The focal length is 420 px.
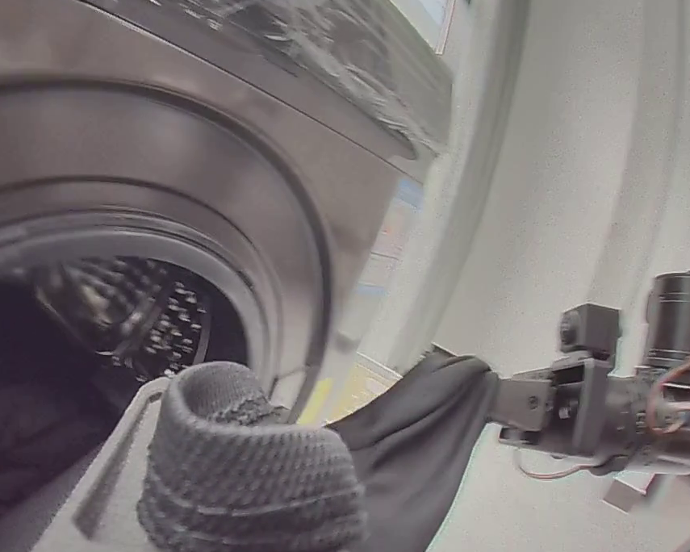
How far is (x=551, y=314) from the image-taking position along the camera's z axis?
234.2 cm

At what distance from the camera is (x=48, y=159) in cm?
14.8

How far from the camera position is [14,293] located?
401 mm

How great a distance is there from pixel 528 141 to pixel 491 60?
23.90 inches

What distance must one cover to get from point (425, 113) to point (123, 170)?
0.910 feet

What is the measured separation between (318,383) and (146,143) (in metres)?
0.302

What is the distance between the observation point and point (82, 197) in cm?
17.0

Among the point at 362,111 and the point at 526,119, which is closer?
the point at 362,111

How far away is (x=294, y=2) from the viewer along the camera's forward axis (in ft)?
0.671

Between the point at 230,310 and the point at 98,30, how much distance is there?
209mm

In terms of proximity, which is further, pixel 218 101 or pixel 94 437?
pixel 94 437

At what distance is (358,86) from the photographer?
277 mm

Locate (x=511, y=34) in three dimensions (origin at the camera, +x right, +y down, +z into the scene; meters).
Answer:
(0.980, -1.193, 2.073)

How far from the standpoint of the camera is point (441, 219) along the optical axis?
1.984 m

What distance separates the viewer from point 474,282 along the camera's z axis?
99.94 inches

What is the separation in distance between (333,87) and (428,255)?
1782 millimetres

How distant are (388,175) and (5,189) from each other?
297 millimetres

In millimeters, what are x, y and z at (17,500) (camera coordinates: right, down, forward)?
(-244, 210, 271)

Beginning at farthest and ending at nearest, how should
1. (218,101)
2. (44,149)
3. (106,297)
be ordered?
1. (106,297)
2. (218,101)
3. (44,149)

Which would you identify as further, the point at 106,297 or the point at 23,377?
the point at 106,297

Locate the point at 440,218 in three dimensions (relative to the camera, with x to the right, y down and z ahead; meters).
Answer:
(0.437, -0.246, 1.987)

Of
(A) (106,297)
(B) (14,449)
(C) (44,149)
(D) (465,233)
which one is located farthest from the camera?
(D) (465,233)

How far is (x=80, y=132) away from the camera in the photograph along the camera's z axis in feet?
0.505
